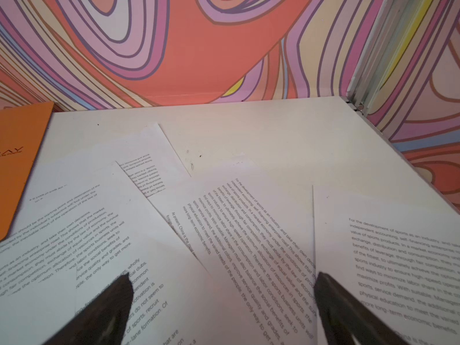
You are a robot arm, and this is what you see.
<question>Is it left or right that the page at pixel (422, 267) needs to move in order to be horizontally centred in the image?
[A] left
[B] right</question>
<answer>A</answer>
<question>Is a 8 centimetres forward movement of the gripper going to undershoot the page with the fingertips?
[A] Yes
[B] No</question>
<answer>B</answer>
